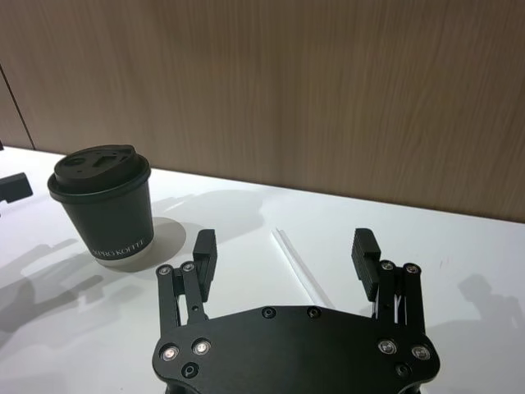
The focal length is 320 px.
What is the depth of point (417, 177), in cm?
38.9
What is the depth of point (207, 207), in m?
0.420
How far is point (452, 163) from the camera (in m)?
0.367
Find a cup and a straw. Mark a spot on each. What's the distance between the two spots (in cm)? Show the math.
Cup: at (107, 209), depth ≈ 28.3 cm
Straw: at (299, 266), depth ≈ 32.6 cm
Offset in the image plane ≈ 18.3 cm
Depth offset = 32.6 − 28.3 = 4.3 cm
Straight-line distance = √(offset in the image plane² + depth offset²) = √(18.3² + 4.3²) = 18.8 cm
